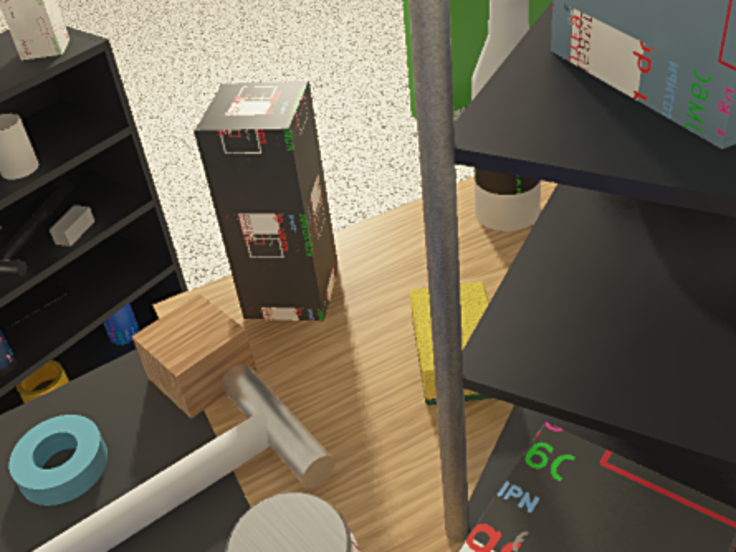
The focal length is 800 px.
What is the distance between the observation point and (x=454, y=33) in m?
2.600

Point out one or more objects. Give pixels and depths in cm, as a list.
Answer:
- box (270, 197): 58.7 cm
- block (192, 352): 58.6 cm

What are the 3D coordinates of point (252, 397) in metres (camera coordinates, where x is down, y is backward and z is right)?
(0.087, -0.575, -0.083)

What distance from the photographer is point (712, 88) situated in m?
0.295

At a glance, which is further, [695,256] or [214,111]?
[214,111]

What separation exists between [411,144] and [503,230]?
1959 millimetres

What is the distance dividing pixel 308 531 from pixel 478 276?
331 millimetres

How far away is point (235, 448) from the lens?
54.6 centimetres

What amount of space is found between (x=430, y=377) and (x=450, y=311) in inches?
7.79

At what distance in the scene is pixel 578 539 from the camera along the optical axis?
0.263m

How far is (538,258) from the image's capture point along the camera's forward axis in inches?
18.76

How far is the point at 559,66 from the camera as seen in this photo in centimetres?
36.6

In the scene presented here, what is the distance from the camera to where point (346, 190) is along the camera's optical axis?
248.2 centimetres

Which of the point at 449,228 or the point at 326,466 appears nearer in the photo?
the point at 449,228

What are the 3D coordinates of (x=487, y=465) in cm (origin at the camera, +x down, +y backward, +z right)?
(12.4, -53.5, 7.8)

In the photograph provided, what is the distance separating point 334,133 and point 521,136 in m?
2.480

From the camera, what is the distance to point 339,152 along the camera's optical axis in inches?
104.57
